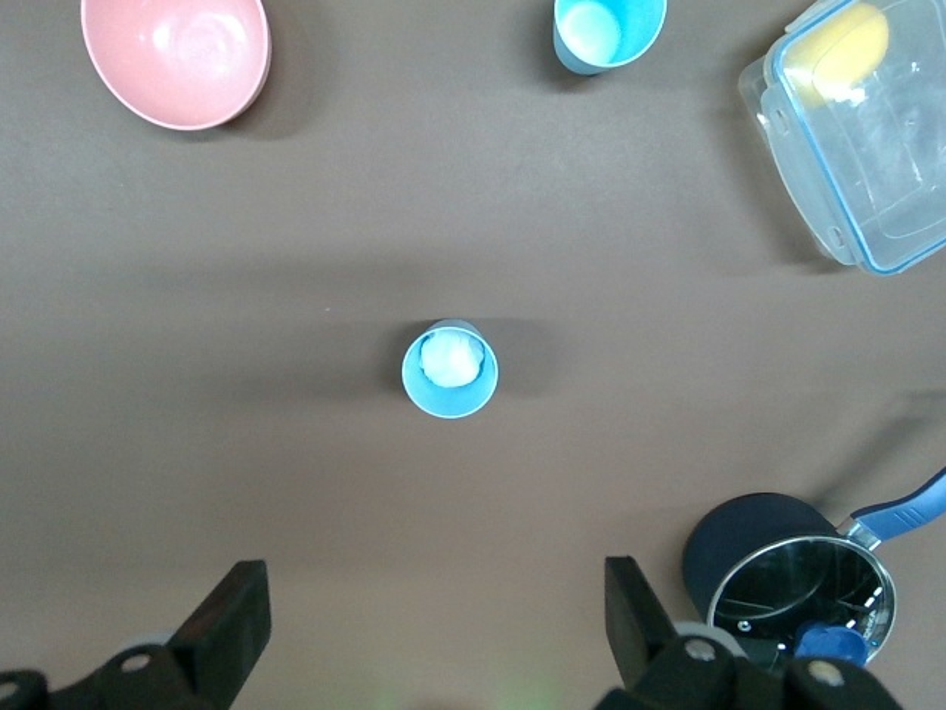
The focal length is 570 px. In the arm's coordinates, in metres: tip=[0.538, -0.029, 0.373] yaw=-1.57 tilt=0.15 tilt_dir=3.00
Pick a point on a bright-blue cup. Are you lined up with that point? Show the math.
Bright-blue cup: at (602, 36)
Spot straight below the gripper: (469, 316)
Offset right in the image ≈ 0.110 m
Offset up in the image ≈ 0.230 m
Image right, in the arm's axes = (cos(yaw), sin(yaw)) = (cos(-1.57), sin(-1.57)) = (0.001, -1.000)
Image up, in the arm's axes = (-sin(yaw), cos(yaw)) = (1.000, 0.001)
Move = offset right · image right + offset up · image up = 0.110 · (0.001, -1.000) + 0.230 · (1.000, 0.001) = (0.230, -0.110) m
New position = tip + move = (0.538, -0.029) + (0.230, -0.110) = (0.768, -0.139) m
Length of the move = √(0.230² + (-0.110)²) = 0.255 m
Lined up (within 0.02 m)? 0.255 ≥ 0.02, so no
